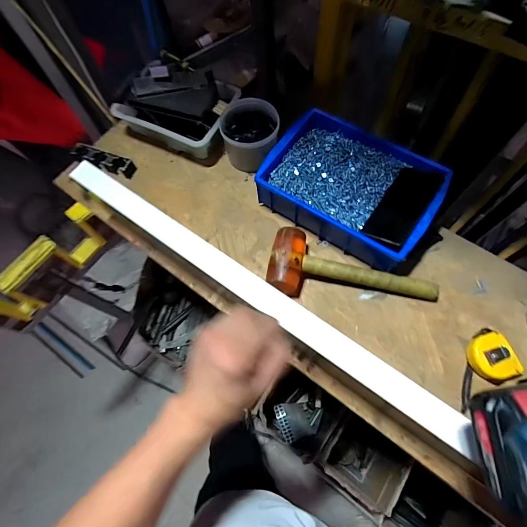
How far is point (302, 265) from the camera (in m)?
0.534
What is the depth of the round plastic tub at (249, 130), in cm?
65.9
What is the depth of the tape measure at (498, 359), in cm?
50.7
